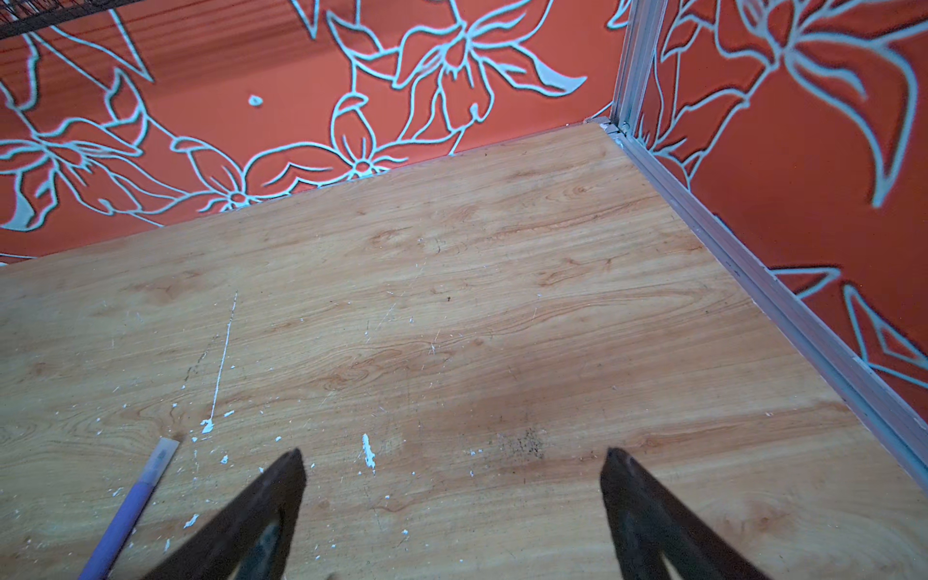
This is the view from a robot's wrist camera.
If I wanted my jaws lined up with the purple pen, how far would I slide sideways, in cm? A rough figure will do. Left: 28 centimetres.
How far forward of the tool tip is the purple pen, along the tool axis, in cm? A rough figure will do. 8 centimetres.
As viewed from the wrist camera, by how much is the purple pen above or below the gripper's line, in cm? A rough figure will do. Down: 21 centimetres.
